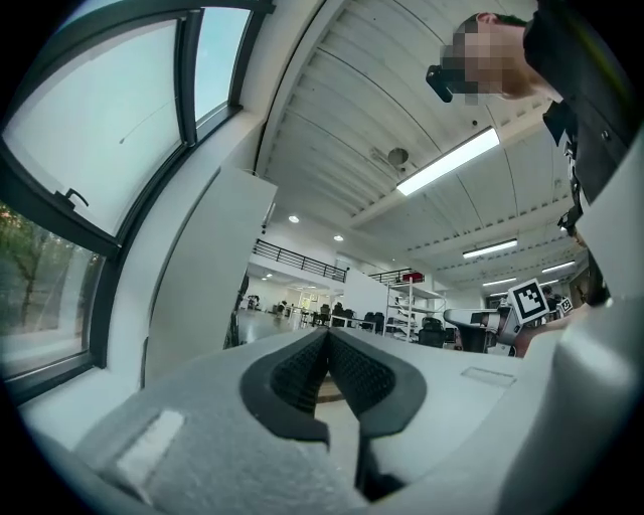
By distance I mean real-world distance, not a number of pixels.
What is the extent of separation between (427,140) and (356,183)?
42.82 inches

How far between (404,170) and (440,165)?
1.842 ft

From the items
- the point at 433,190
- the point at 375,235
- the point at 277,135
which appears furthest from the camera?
the point at 375,235

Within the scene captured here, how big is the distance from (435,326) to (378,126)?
3.06 metres

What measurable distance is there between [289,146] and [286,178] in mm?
595

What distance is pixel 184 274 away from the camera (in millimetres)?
620

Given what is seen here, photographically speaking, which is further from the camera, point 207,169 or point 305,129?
point 305,129

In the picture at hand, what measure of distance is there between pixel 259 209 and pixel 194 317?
723mm

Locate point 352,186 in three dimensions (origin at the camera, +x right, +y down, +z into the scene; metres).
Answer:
(0.435, -1.008, 2.158)

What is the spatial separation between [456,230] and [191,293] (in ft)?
12.45

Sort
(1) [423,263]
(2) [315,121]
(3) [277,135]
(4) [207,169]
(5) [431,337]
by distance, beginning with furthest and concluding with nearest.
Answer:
1. (1) [423,263]
2. (5) [431,337]
3. (3) [277,135]
4. (2) [315,121]
5. (4) [207,169]

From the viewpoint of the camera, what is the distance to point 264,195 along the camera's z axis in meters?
0.95

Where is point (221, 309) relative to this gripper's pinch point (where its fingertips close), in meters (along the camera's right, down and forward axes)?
(-0.543, 0.242, 0.572)

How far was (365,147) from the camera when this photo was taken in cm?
152.4

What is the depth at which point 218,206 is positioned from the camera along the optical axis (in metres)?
0.78

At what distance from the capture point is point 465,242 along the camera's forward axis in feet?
7.94

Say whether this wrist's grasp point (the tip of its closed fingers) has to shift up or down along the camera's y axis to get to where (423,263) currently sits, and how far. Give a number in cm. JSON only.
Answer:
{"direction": "down", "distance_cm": 23.3}

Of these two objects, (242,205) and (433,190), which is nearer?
(242,205)

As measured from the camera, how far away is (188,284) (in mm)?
621

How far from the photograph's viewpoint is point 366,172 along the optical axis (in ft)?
6.10

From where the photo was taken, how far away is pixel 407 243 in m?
3.33

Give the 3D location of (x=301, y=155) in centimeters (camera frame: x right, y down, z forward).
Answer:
(-29.7, -129.9, 179.5)

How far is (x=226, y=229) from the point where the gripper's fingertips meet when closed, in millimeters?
901

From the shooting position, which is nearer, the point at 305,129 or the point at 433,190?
the point at 305,129

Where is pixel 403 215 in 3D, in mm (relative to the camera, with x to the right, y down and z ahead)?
(1408, -669, 2482)

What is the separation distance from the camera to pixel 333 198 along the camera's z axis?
2.50m

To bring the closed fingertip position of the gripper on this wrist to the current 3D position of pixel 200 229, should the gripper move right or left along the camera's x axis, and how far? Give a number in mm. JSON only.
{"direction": "left", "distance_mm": 696}
